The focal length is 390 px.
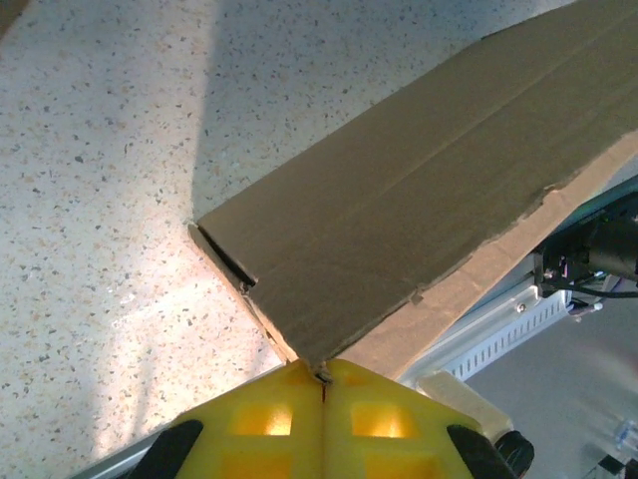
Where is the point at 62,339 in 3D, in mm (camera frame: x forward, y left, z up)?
(235, 157, -62)

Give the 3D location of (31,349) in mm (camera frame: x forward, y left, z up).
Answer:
(229, 171, -66)

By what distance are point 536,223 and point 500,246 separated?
0.054 ft

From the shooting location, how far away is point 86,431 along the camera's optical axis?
0.256m

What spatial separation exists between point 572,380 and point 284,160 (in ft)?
1.798

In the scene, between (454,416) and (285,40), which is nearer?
(454,416)

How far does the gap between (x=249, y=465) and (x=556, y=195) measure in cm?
12.5

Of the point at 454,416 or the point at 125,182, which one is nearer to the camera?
the point at 454,416

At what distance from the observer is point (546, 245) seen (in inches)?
16.91

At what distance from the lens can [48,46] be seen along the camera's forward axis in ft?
0.647

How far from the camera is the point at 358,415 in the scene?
0.229 ft

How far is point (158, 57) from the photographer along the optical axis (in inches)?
8.67

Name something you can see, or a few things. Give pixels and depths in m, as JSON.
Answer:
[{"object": "cardboard panel", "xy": [419, 210], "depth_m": 0.140}]

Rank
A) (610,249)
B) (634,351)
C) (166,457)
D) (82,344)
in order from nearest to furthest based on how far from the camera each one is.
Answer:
1. (166,457)
2. (82,344)
3. (610,249)
4. (634,351)

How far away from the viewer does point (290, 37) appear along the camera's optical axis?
251 millimetres

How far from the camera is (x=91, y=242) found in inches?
9.01

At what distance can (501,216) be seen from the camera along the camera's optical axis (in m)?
0.127

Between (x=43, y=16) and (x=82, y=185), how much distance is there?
3.35 inches
